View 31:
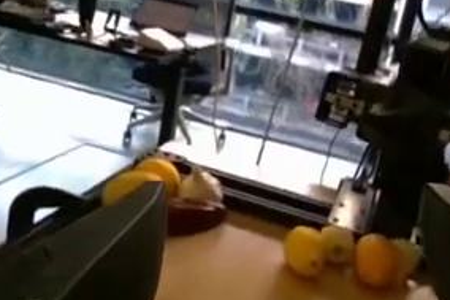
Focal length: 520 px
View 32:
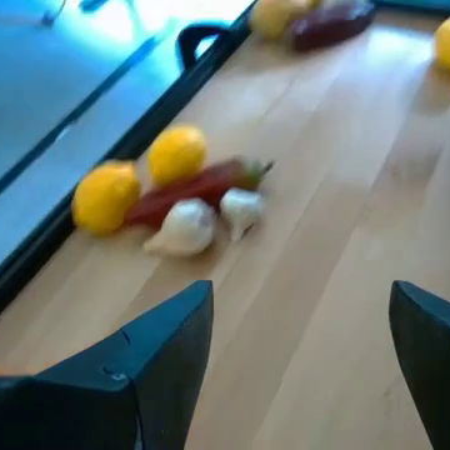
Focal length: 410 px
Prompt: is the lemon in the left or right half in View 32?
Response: left

